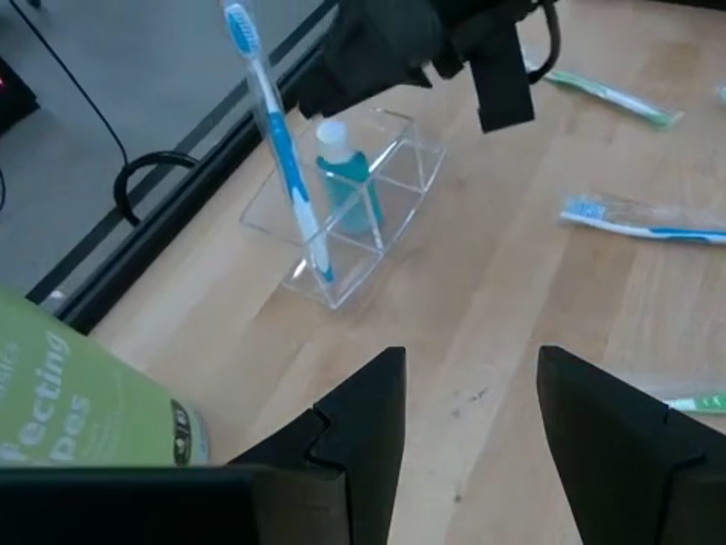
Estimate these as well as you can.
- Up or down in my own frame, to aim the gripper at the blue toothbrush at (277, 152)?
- Up.
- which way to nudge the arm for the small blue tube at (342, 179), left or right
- Left.
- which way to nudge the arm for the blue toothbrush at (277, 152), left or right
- Left.
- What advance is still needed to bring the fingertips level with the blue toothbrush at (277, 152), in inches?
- Approximately 7.7 inches.
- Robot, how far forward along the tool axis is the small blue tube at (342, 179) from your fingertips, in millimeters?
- Approximately 225 millimeters.
